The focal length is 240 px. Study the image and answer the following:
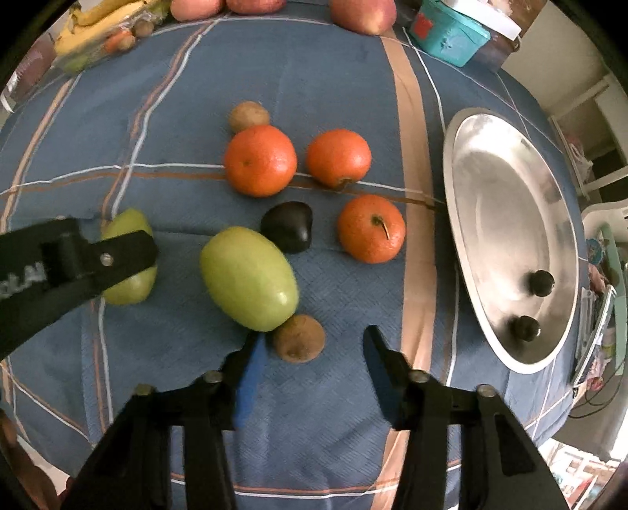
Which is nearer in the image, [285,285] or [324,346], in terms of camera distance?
[285,285]

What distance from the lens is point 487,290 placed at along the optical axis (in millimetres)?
153

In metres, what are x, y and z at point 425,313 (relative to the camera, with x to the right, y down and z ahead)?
(0.072, 0.028, 0.141)

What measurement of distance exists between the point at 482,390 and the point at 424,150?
16.4 cm

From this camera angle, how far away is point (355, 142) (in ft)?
0.378

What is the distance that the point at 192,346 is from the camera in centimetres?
11.9

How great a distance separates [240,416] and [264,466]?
9.1cm

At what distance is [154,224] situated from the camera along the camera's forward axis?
122mm

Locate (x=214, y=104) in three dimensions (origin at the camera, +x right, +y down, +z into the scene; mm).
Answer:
(-72, -121, 135)

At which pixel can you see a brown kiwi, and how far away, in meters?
(299, 338), 0.111 meters

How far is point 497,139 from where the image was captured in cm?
16.1

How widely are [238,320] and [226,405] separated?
0.044 m

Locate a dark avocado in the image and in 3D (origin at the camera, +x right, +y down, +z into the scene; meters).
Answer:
(288, 226), at (-0.012, -0.021, 0.117)

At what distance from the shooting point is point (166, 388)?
0.112 m

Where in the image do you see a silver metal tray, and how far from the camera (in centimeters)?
(506, 219), 16.7 centimeters

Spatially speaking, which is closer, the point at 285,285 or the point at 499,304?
the point at 285,285

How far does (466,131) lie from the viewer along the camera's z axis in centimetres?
14.4

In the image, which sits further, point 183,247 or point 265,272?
point 183,247

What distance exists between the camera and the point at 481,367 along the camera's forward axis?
5.72 inches

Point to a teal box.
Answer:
(448, 35)

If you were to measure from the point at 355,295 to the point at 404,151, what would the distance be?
0.360 ft
